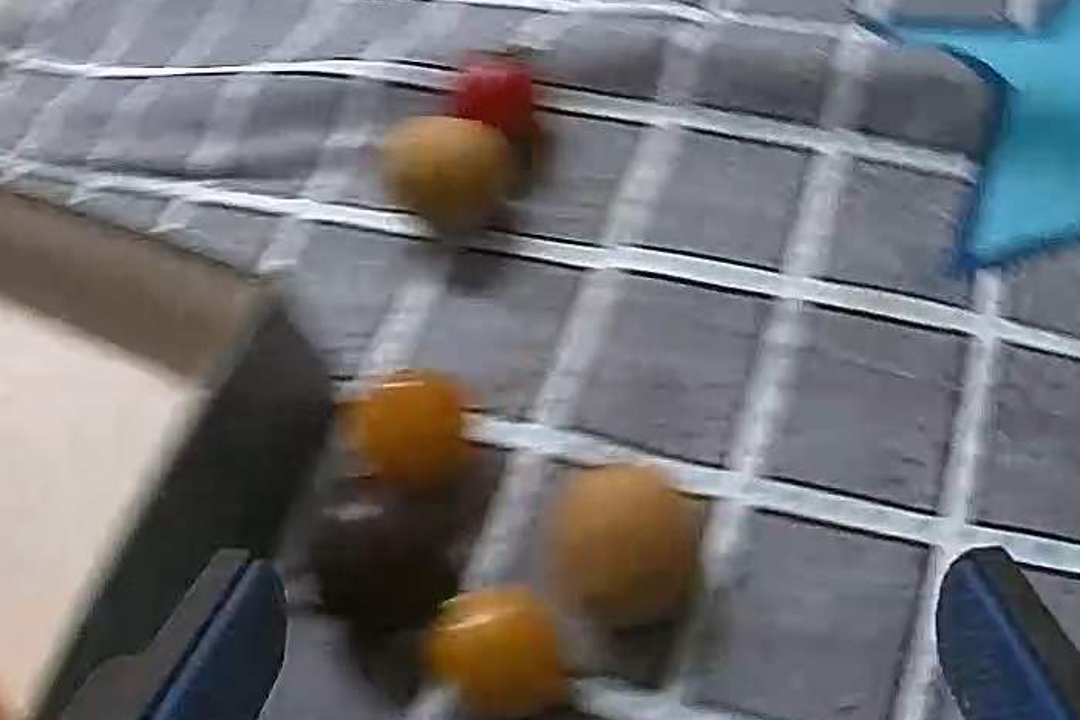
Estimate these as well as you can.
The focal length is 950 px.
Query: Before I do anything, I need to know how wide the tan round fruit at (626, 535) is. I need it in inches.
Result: about 1.0 in
